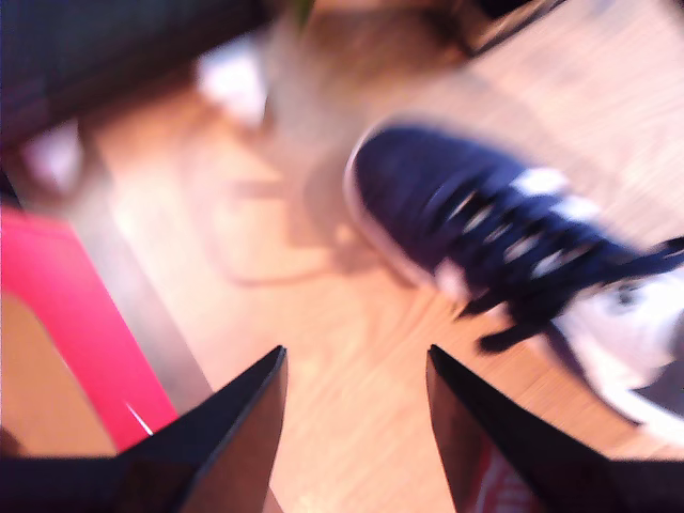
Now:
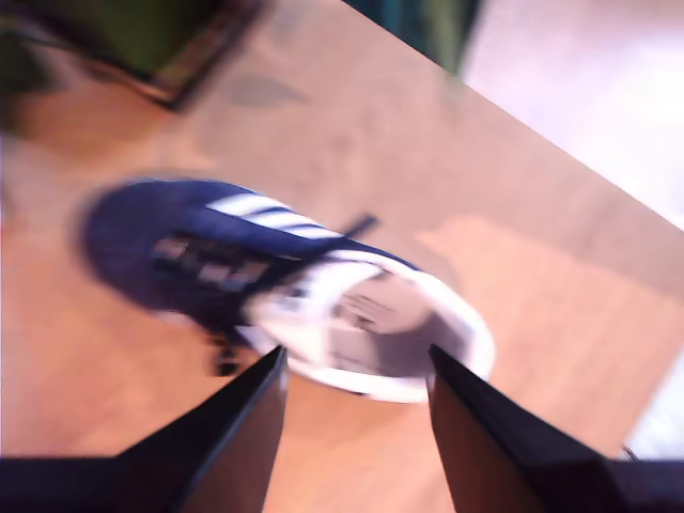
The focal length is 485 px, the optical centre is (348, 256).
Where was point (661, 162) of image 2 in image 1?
out of view
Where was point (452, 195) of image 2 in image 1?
out of view
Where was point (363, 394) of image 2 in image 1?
[636, 424]
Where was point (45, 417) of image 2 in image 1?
[251, 326]
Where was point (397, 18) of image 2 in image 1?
out of view
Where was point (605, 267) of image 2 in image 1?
out of view
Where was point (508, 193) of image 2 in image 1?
out of view
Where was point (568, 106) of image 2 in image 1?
out of view
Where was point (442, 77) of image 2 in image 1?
out of view
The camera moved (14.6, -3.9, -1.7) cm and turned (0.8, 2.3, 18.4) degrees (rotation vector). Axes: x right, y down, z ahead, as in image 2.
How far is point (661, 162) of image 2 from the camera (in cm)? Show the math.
Match in image 1: out of view, so can't triangulate
Depth by eye ≈ 36.2 cm
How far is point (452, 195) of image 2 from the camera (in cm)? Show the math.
Match in image 1: out of view, so can't triangulate
Depth by eye ≈ 35.3 cm
